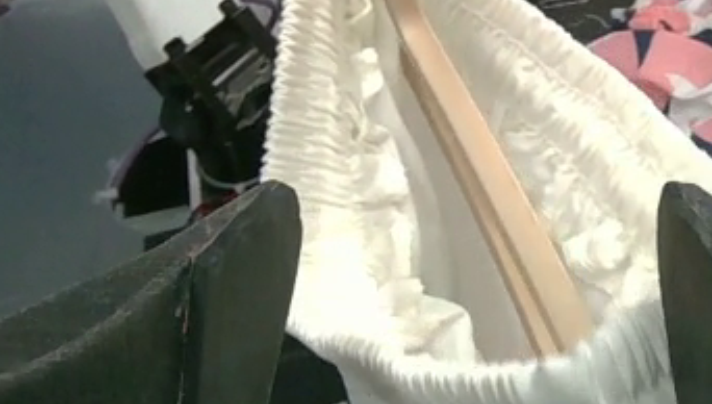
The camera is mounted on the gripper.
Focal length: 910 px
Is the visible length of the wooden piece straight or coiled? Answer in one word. Straight
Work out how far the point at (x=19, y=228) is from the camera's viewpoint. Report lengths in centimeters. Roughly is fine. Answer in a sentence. Its depth is about 74 centimeters.
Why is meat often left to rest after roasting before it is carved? Resting helps the meat keep more of its juices when it is cut.
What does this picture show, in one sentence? Dark gripper fingers are on either side of the gathered opening of a white fabric item, with a pale wooden bar inside it and some pink patterned cloth in the background.
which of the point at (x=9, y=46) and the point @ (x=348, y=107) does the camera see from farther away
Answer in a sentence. The point at (x=9, y=46) is farther.
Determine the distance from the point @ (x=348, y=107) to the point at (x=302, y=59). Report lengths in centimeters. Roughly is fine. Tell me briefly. Roughly 2 centimeters in a straight line.
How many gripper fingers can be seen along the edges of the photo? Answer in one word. Two
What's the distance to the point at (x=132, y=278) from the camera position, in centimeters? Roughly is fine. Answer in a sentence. It's about 11 centimeters away.
